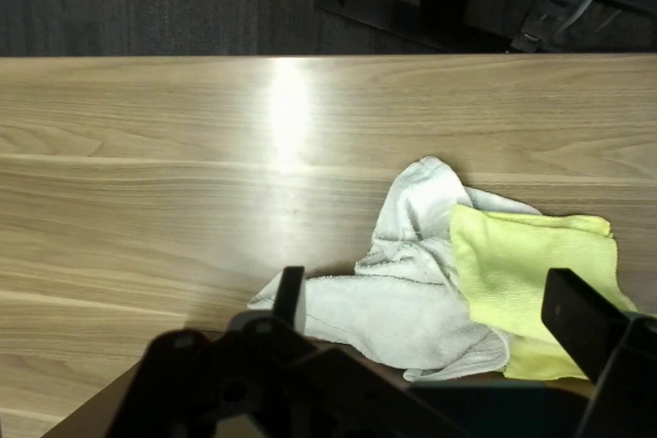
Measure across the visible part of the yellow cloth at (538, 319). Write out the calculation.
Actual span ≈ 15.0 cm
Endpoints: (533, 379), (547, 216)
Span in pixels = sqrt((547 - 533)^2 + (379 - 216)^2) = 164 px
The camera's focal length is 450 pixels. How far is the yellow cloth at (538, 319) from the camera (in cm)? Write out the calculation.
Depth = focal length * actual span / span in pixels = 450 * 15.0 / 164 = 41.2 cm
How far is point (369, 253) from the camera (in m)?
0.454
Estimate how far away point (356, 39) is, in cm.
115.2
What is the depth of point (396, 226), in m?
0.423
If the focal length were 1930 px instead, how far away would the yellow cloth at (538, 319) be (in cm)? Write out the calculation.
Depth = focal length * actual span / span in pixels = 1930 * 15.0 / 164 = 176.5 cm
